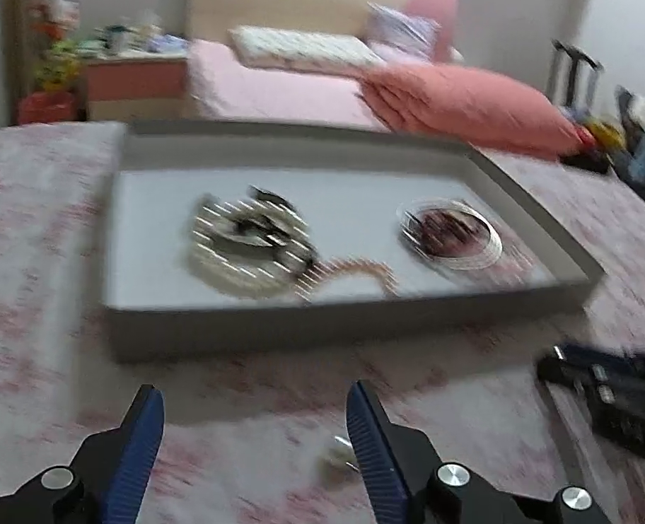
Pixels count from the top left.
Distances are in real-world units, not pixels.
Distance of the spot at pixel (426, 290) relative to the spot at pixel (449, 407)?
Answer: 8.4 cm
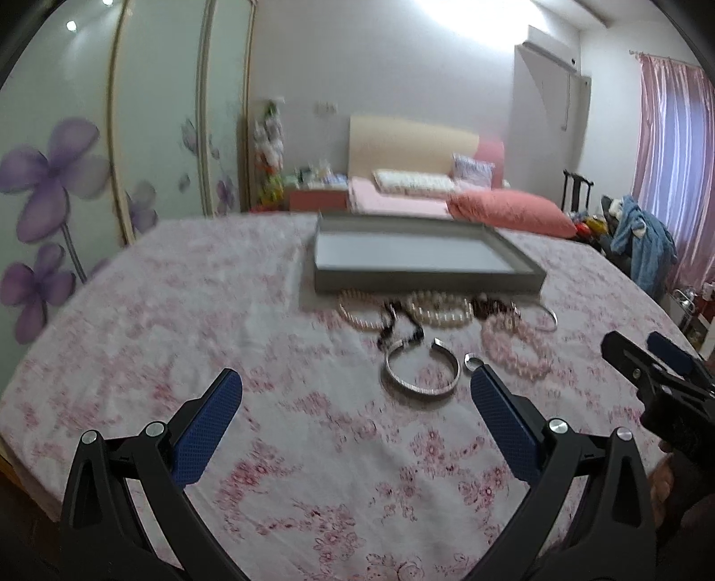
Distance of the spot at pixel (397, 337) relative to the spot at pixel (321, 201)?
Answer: 194.0 cm
